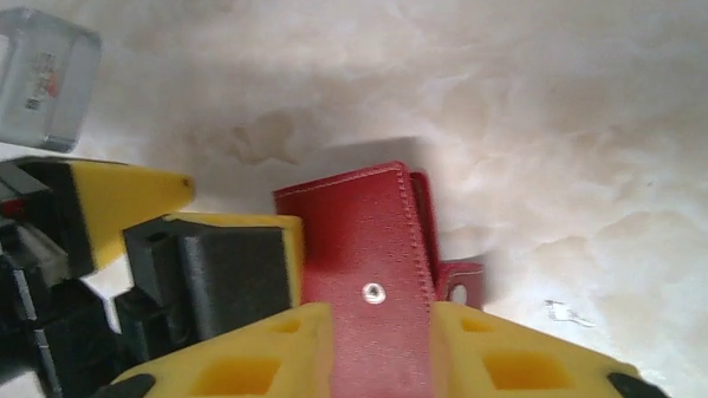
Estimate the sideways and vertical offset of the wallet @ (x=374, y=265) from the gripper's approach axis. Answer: left: 2 mm, down: 54 mm
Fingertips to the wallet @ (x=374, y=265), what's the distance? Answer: 99 mm
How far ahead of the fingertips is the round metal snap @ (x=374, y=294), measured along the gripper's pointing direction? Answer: 78 mm
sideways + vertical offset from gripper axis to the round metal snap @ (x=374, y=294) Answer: left: 2 mm, down: 66 mm
